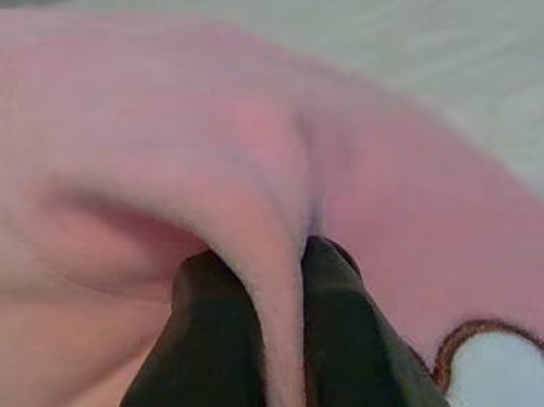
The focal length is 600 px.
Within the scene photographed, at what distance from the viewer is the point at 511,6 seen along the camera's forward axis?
0.546m

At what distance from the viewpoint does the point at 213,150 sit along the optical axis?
0.099 meters

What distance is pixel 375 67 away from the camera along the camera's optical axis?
0.537m

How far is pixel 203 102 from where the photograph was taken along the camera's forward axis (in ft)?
0.408

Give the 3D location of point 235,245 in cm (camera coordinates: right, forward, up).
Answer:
(-0.5, 7.6, -0.5)

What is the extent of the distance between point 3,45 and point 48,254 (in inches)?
4.90

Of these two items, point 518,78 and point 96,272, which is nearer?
point 96,272

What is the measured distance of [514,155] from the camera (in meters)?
0.402

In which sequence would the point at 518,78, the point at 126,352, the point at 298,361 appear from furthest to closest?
the point at 518,78
the point at 126,352
the point at 298,361

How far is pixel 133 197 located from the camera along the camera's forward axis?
9.3 centimetres

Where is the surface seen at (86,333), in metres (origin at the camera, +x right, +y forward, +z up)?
(-0.033, 0.102, -0.023)

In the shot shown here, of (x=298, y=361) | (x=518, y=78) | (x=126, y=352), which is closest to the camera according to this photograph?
(x=298, y=361)

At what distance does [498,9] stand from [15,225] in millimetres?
530

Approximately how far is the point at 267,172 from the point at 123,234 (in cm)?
2.6

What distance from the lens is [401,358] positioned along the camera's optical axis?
66 millimetres

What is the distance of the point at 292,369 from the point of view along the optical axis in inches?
2.58

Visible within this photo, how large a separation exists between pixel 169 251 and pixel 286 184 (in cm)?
2.2

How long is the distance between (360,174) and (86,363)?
0.218ft

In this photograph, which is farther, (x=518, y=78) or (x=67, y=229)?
(x=518, y=78)

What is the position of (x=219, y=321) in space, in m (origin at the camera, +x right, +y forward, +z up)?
(-0.006, 0.067, -0.013)

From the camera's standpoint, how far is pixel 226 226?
7.9cm

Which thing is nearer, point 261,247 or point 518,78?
point 261,247
